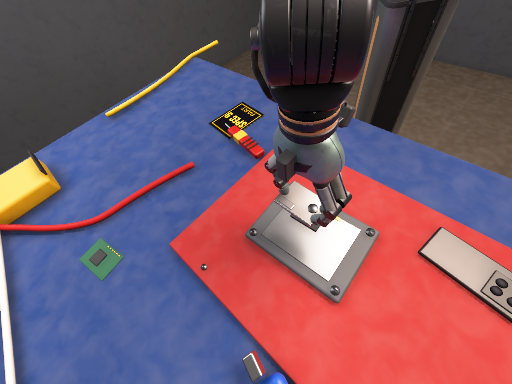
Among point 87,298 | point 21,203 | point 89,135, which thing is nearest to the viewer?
point 87,298

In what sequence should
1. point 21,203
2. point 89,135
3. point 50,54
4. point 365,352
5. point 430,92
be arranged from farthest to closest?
point 430,92
point 50,54
point 89,135
point 21,203
point 365,352

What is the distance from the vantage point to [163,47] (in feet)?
6.602

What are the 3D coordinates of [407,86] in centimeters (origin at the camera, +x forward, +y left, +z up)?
(86.5, -55.5, 38.6)

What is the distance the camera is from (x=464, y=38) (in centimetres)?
185.3

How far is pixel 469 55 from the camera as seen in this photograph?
189.9 cm

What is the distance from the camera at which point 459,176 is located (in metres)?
0.512

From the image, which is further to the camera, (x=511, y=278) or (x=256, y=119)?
(x=256, y=119)

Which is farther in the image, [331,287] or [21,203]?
[21,203]

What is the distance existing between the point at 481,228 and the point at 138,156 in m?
0.827

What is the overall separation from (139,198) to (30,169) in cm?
33.6

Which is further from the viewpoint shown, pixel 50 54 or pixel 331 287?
pixel 50 54

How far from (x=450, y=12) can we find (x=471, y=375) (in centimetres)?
88.7

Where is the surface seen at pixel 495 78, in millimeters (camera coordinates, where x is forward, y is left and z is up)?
(1840, -1865, 884)

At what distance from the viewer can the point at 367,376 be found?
0.338 metres

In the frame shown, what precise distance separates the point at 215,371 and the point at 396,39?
0.975m

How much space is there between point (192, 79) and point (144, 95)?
18.7cm

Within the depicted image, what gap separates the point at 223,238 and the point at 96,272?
279mm

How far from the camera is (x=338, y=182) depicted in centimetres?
28.8

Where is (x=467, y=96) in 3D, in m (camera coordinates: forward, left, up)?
(1.771, -1.586, 0.716)

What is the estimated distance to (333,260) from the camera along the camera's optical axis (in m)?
0.421

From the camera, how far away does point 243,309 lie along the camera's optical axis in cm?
41.0

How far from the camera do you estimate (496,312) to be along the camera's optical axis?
35.9 centimetres
